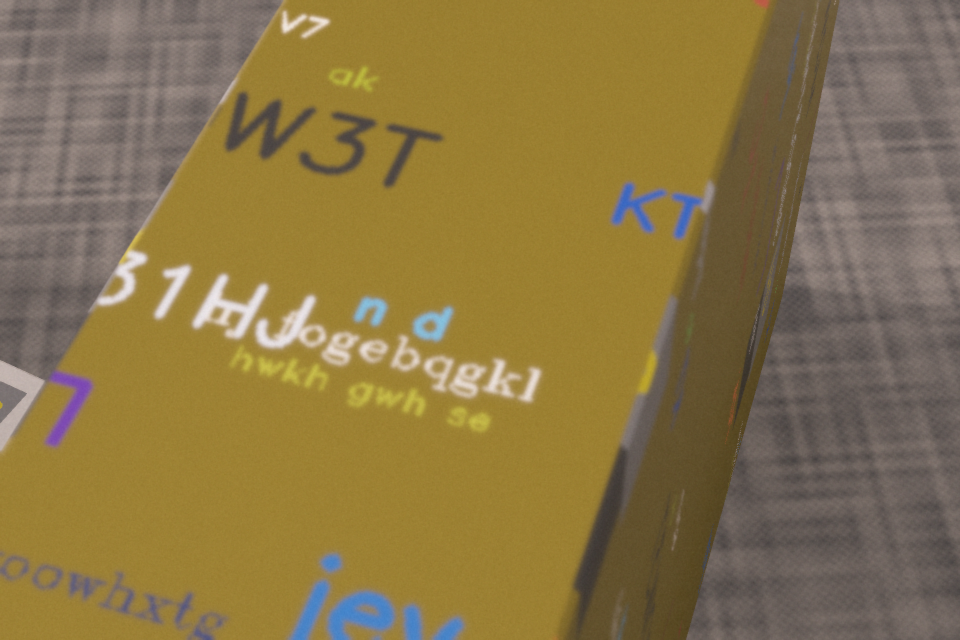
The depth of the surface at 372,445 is 17 centimeters.
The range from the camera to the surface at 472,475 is 17 centimeters.
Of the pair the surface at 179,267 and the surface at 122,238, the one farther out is the surface at 122,238.
